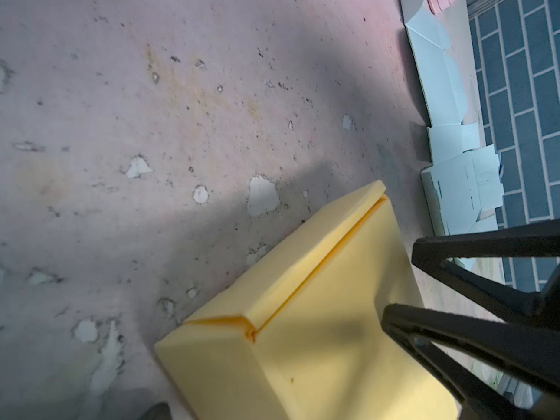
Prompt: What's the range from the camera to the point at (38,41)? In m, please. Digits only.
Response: 0.101

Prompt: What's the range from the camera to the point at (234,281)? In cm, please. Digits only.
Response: 12.5

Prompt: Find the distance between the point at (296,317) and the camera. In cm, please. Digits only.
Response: 8.8

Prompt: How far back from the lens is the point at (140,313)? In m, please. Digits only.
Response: 0.100

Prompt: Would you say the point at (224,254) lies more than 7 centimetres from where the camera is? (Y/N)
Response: Y

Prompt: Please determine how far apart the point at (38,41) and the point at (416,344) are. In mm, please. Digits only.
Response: 158

